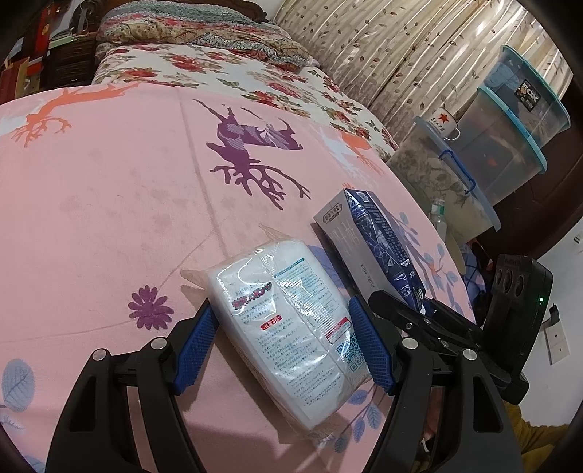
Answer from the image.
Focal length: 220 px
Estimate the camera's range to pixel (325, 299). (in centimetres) 11.2
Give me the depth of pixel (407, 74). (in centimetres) 93.9
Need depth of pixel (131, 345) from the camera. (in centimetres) 8.8
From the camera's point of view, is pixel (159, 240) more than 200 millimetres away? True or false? false
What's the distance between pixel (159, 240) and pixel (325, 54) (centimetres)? 190.4
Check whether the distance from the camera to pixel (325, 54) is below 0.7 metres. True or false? false
